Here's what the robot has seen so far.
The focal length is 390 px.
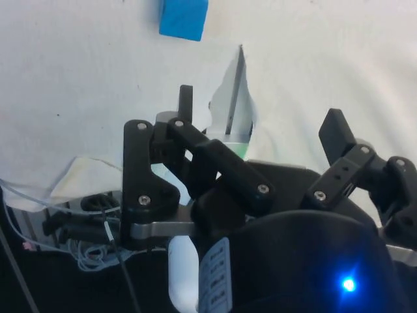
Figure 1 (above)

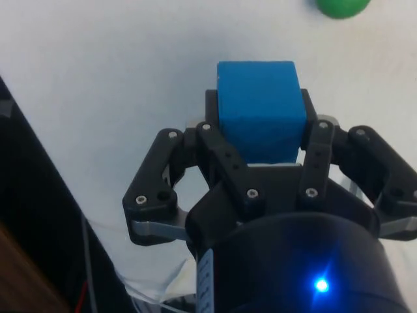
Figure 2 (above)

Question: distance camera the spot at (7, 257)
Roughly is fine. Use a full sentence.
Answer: Looking through the camera, the spot at (7, 257) is about 779 mm away.

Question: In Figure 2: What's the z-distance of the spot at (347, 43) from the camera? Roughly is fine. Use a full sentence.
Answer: Relative to the camera, the spot at (347, 43) sits at a depth of 358 mm.

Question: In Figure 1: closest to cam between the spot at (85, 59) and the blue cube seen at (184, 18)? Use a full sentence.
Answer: Comparing how far the spot at (85, 59) and the blue cube seen at (184, 18) are from the camera, the nearer is the blue cube seen at (184, 18).

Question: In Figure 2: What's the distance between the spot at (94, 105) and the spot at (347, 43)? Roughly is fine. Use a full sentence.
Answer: Measured in 3D, the distance from the spot at (94, 105) to the spot at (347, 43) is 268 mm.

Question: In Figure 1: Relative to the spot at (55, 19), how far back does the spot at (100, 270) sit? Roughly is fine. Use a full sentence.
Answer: The spot at (100, 270) sits deeper in the scene than the spot at (55, 19), by 386 mm.

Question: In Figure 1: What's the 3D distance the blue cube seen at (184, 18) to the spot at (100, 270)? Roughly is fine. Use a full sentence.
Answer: In the real scene, the blue cube seen at (184, 18) and the spot at (100, 270) are separated by 622 mm, point to point.

